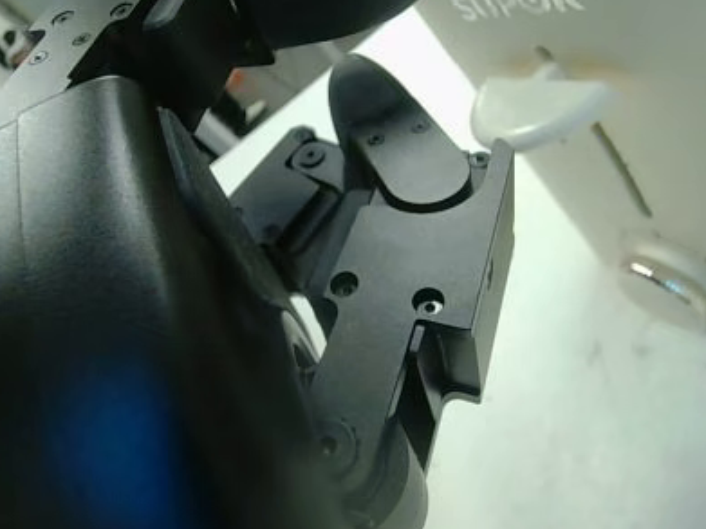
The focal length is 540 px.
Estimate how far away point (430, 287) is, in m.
0.062
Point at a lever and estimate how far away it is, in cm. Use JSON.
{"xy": [546, 103], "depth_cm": 11.8}
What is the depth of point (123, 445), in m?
0.038
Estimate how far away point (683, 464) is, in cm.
16.9
